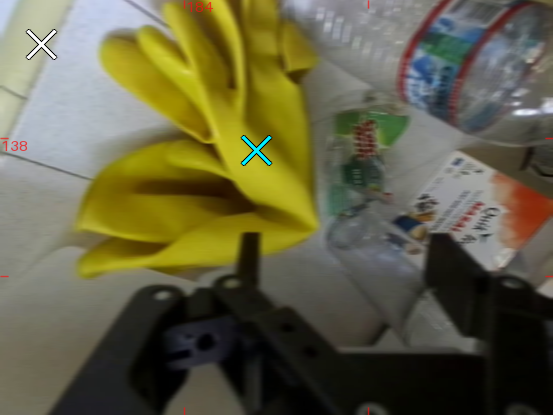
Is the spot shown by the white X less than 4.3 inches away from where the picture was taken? Nope
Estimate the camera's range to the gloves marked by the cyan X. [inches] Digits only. 9.4
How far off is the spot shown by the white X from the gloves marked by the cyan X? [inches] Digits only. 5.0
